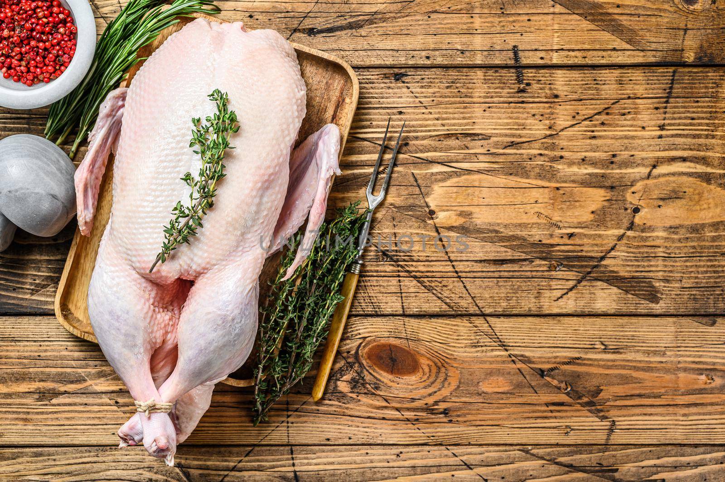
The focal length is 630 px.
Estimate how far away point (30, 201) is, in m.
0.531
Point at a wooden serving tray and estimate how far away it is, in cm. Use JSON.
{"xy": [319, 113], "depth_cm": 58.8}
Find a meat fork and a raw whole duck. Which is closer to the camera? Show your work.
Meat fork: pixel (354, 269), depth ≈ 59.1 cm
Raw whole duck: pixel (228, 250), depth ≈ 50.3 cm
Depths: 50.3 < 59.1
Answer: raw whole duck
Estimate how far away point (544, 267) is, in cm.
61.3
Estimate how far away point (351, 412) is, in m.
0.616
